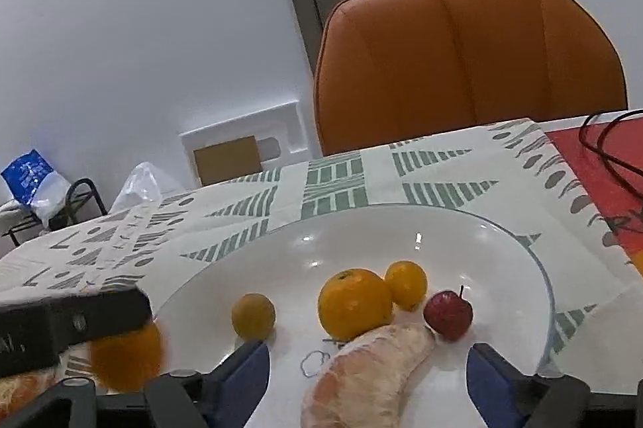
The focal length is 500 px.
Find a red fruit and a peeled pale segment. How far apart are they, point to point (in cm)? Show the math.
Red fruit: pixel (448, 313), depth ≈ 22.6 cm
Peeled pale segment: pixel (349, 421), depth ≈ 18.6 cm
Gap in the image plane ≈ 5.8 cm
Depth gap = 22.6 - 18.6 = 4.0 cm
Total distance = √(gap in the image plane² + depth gap²) = √(5.8² + 4.0²) = 7.0 cm
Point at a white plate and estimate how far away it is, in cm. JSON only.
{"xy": [459, 247], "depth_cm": 26.4}
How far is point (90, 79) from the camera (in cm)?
160.4
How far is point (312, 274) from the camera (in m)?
0.30
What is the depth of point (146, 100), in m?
1.65
